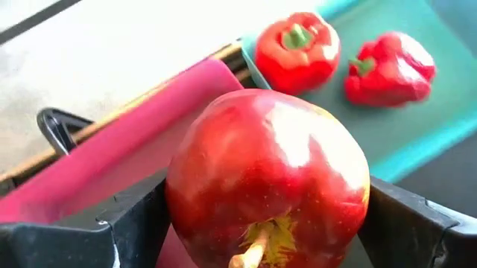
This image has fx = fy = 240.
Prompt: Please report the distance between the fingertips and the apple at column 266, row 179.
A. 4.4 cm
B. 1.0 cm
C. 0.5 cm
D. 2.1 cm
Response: A.

